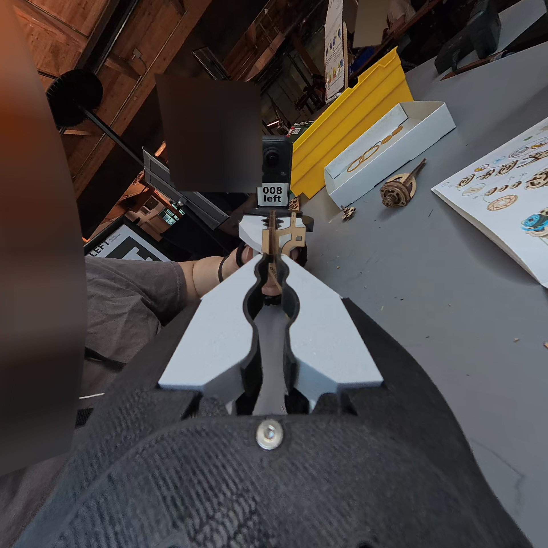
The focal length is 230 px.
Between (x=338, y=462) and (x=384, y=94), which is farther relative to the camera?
(x=384, y=94)

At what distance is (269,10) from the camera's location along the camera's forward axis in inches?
196.79

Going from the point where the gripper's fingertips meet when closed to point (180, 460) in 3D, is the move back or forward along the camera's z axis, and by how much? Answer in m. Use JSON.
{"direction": "back", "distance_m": 0.107}

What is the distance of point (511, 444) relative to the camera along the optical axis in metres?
0.09

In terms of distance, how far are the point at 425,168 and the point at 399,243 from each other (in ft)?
0.41

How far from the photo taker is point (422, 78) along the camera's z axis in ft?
1.79

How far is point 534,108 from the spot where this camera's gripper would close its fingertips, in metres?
0.28

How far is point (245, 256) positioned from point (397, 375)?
0.20 meters

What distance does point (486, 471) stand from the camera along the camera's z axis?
0.306 ft

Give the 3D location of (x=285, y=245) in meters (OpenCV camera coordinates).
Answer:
(0.008, -0.019, 0.153)

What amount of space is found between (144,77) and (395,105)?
5385 millimetres

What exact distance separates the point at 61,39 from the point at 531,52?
4156 millimetres

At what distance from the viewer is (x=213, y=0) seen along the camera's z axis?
367.4 cm

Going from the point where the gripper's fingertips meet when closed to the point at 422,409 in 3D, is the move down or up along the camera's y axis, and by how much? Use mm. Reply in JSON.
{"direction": "down", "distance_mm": 47}

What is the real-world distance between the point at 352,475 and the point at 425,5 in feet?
10.17

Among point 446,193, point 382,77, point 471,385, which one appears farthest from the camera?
point 382,77

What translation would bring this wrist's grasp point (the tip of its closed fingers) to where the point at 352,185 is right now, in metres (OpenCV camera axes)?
(0.118, -0.119, 0.187)

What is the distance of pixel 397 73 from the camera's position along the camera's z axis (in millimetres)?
419

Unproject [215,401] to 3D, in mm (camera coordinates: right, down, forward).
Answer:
(-15, 33, 59)

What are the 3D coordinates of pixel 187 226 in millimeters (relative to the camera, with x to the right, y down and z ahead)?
(-533, -293, 1410)

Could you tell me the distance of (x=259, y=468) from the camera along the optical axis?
0.04 meters

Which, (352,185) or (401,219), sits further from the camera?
(352,185)

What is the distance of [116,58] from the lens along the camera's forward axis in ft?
11.57

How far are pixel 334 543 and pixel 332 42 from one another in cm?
145.9

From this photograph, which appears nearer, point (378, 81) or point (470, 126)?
point (470, 126)

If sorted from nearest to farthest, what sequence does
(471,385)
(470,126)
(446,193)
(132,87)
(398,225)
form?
(471,385) → (446,193) → (398,225) → (470,126) → (132,87)

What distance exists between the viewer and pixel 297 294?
9.7cm
